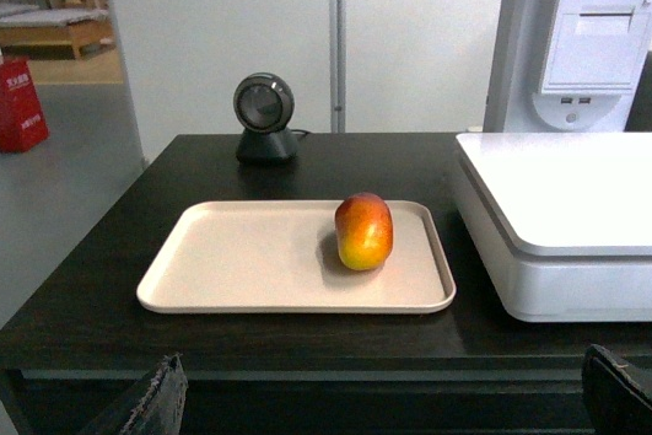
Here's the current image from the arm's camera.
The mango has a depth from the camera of 488 millimetres.
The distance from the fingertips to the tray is 436 millimetres.
